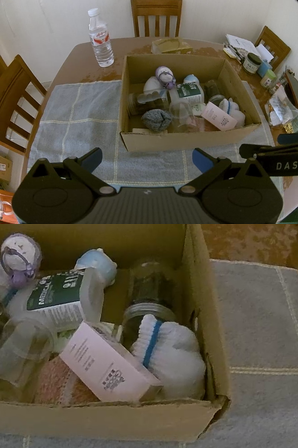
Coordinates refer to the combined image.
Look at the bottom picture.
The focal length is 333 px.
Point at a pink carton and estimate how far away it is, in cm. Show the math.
Position in the image: (109, 368)
Edge pixels: (89, 389), (126, 350)
Apparent size = √((126 − 89)² + (389 − 350)²) = 54 px
Physical size ≈ 4.1 cm
Depth = focal length × physical size ÷ apparent size = 333 × 4.1 ÷ 54 = 25.3 cm
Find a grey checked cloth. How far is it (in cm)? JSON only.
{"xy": [269, 358], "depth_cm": 32.6}
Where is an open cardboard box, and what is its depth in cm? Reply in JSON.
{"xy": [48, 418], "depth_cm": 23.1}
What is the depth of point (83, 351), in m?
0.26
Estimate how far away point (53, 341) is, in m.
0.31
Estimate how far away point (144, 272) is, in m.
0.32
